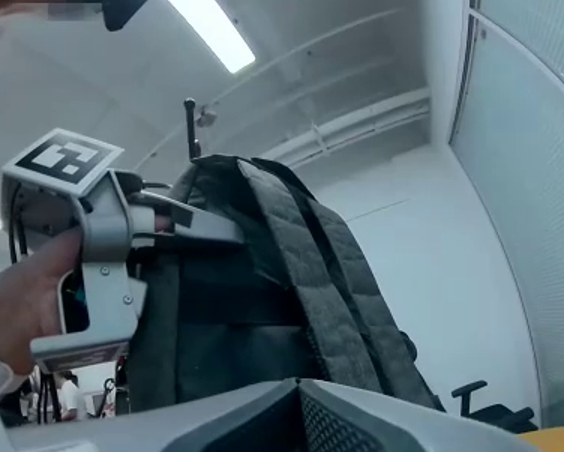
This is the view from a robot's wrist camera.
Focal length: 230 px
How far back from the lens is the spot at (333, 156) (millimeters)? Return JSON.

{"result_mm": 2373}

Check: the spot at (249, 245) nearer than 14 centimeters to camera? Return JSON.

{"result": false}

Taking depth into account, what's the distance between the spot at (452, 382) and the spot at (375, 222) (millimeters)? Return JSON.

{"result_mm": 1419}

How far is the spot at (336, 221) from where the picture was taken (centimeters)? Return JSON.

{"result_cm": 37.4}

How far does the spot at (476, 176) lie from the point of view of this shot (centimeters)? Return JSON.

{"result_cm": 134.0}

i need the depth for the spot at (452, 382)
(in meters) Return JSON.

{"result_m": 1.098}

